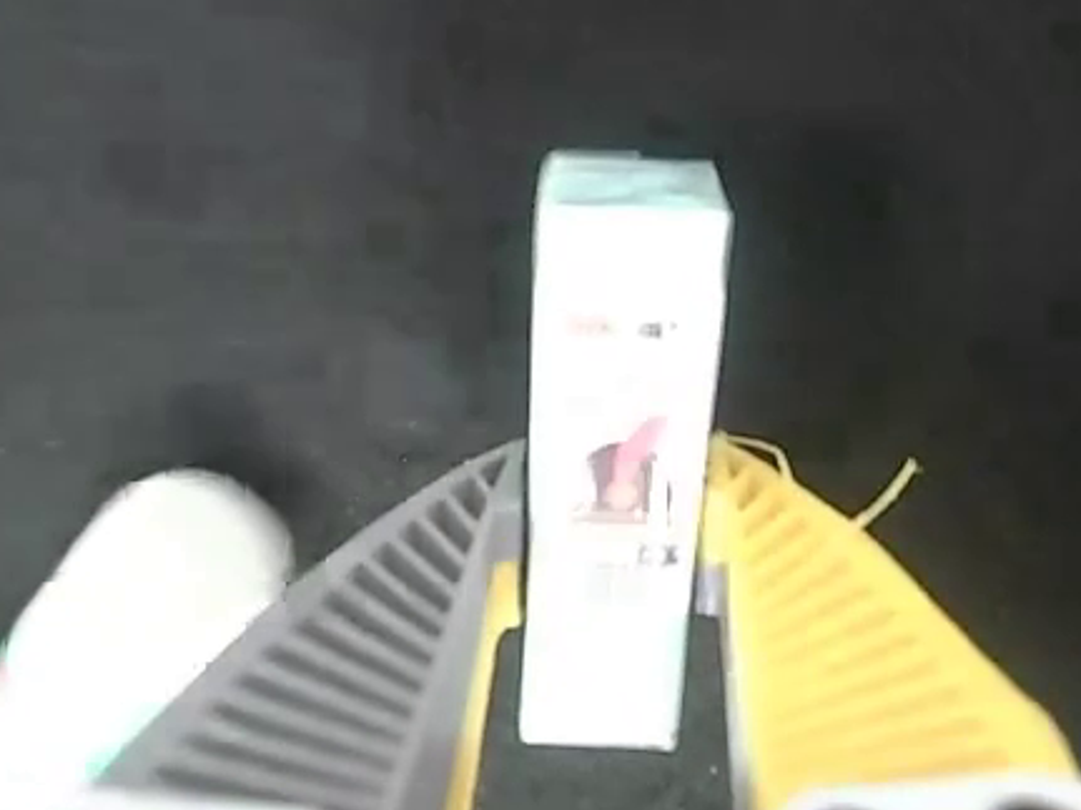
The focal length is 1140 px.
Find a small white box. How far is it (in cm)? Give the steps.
Position in the image: (633, 234)
Opposite edges: (529, 446), (704, 454)
Apparent size = sqrt((704 - 529)**2 + (454 - 446)**2) = 175 px
Actual size ~ 1.7 cm
Distance from the camera = focal length * actual size / apparent size = 1140 * 1.7 / 175 = 11.1 cm
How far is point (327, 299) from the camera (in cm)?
13.4
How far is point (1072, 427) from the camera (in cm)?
13.8
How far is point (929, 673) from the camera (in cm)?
9.2
